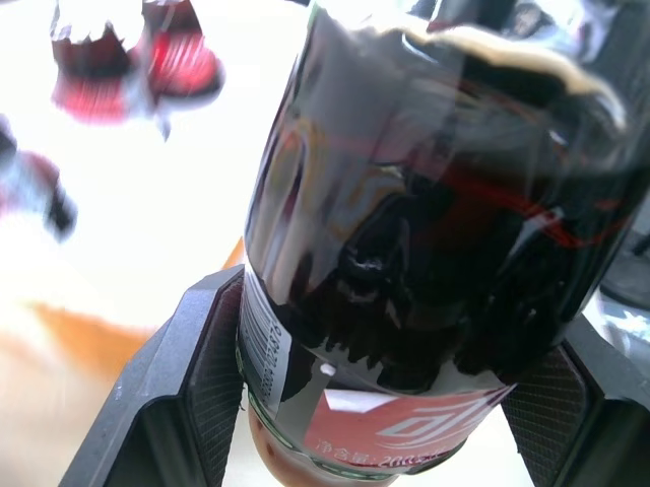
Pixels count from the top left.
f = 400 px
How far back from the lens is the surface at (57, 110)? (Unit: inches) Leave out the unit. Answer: 8.4
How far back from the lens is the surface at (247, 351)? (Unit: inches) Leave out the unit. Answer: 2.8
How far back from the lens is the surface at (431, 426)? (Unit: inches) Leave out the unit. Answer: 2.5
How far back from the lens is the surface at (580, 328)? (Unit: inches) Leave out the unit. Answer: 2.7
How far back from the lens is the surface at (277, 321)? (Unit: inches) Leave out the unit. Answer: 2.4
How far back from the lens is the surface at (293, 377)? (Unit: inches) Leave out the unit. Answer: 2.4
